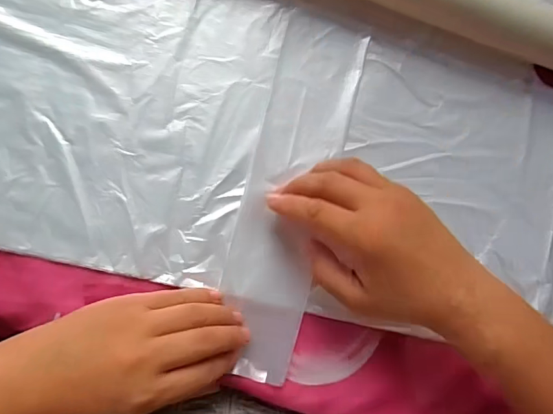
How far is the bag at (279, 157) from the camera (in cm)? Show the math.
Edges: (331, 24), (243, 377)
Real span ~ 25.6 cm
Span in the image = sqrt((331 - 243)**2 + (377 - 24)**2) = 364 px
Focal length ~ 450 px
Depth = focal length * real span / span in the image = 450 * 25.6 / 364 = 31.6 cm
